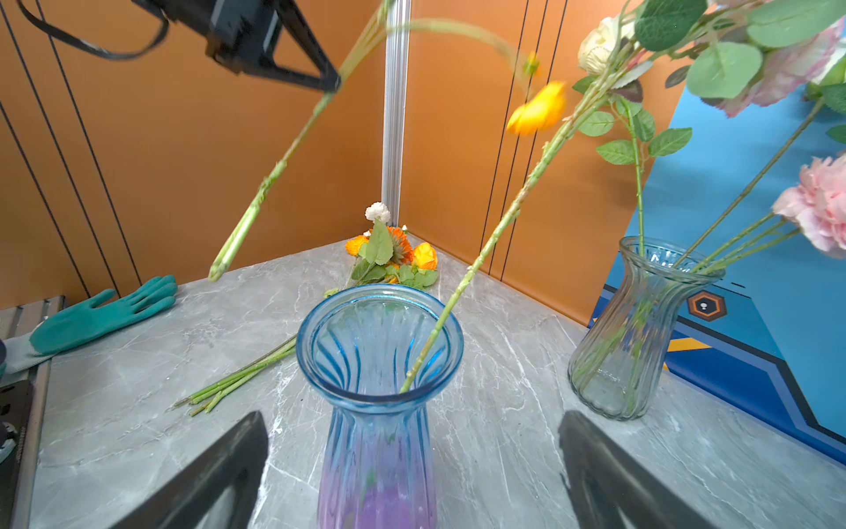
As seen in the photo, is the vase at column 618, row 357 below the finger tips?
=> No.
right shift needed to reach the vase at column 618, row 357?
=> yes
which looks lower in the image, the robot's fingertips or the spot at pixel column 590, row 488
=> In the image, the spot at pixel column 590, row 488 appears lower than the robot's fingertips.
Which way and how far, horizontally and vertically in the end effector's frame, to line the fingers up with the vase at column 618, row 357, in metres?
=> You'd move 0.265 m right and 0.194 m down.
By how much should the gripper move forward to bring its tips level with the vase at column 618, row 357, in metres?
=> 0.232 m more.
